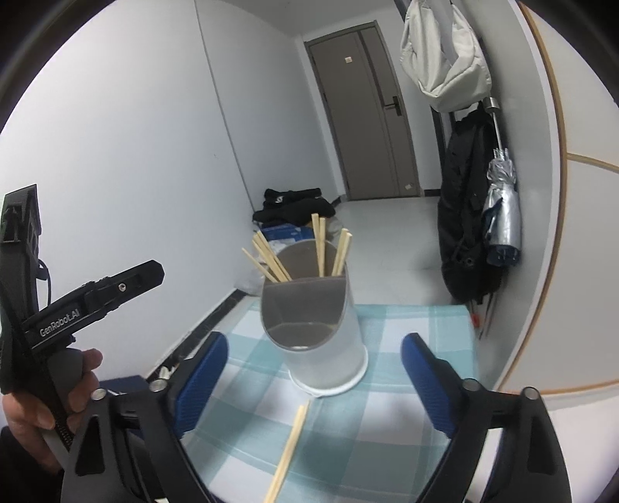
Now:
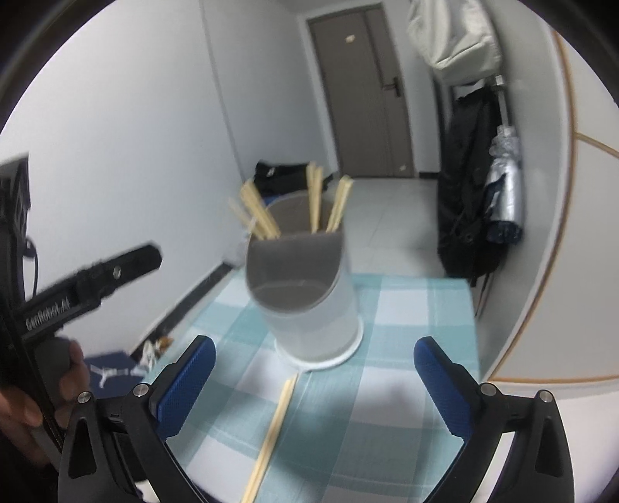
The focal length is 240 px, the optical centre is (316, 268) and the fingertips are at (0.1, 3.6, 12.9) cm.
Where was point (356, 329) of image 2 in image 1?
[362, 357]
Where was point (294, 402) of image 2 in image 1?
[307, 424]
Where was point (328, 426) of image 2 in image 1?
[337, 445]
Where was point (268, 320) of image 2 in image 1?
[282, 353]
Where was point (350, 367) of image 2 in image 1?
[357, 392]
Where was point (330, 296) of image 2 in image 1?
[337, 332]
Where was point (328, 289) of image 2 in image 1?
[335, 327]
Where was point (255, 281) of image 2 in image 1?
[269, 322]
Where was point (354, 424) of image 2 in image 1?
[360, 443]
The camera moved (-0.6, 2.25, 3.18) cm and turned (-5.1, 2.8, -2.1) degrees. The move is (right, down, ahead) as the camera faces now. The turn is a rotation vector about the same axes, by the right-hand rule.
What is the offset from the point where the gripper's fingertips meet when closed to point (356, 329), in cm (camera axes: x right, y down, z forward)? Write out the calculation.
Same point in image 1: (362, 357)
Lens distortion: too large to triangulate
Depth ≈ 28.1 cm
Right of the camera ≈ 4.9 cm
Down from the camera ≈ 7.4 cm
From the fingertips = (right, down, depth) - fingertips = (4.9, 7.4, 28.1) - (0.1, 3.6, 12.9) = (4.8, 3.8, 15.2) cm
If I closed now, would that point be between the fingertips? no
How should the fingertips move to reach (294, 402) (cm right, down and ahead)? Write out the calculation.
Same point in image 1: (307, 424)
Lens distortion: too large to triangulate
Depth ≈ 23.9 cm
Right of the camera ≈ -2.4 cm
Down from the camera ≈ 15.1 cm
From the fingertips = (right, down, depth) - fingertips = (-2.4, 15.1, 23.9) - (0.1, 3.6, 12.9) = (-2.5, 11.5, 11.0) cm
If I closed now, would that point be between the fingertips? no
